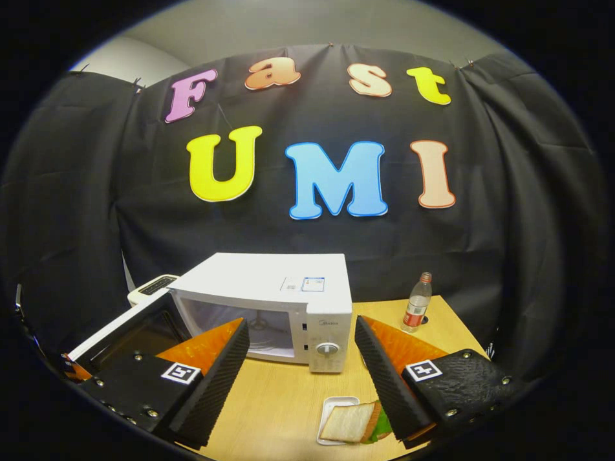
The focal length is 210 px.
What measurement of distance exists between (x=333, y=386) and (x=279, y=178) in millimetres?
726

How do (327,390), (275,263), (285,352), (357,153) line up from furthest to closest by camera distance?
(357,153)
(275,263)
(285,352)
(327,390)

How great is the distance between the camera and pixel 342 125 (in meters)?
0.658

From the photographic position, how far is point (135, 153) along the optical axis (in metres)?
0.657

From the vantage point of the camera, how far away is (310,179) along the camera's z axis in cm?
69.8

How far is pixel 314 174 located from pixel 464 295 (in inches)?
34.64

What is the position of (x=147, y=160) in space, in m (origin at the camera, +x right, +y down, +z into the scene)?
(-0.712, -0.365, 0.670)

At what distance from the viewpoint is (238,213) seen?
72.1cm

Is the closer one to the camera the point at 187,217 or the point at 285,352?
the point at 285,352

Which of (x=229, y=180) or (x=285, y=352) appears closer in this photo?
(x=285, y=352)

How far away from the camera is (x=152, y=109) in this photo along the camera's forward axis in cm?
62.0

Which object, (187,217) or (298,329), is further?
(187,217)

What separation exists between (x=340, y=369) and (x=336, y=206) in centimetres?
56.7

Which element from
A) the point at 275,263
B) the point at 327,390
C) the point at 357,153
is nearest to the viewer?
the point at 327,390

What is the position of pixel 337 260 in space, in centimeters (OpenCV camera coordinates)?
(8.6, 9.6, 57.2)

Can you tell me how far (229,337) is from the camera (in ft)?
0.365

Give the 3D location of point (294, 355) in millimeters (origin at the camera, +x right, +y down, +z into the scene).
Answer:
(-27, 334, 404)

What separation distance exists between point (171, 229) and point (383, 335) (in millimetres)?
876

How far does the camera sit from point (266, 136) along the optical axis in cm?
67.2

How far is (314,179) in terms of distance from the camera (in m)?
0.698

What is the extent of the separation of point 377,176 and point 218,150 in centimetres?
59.6

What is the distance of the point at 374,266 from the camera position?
731 millimetres

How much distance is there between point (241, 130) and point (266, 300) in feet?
2.187
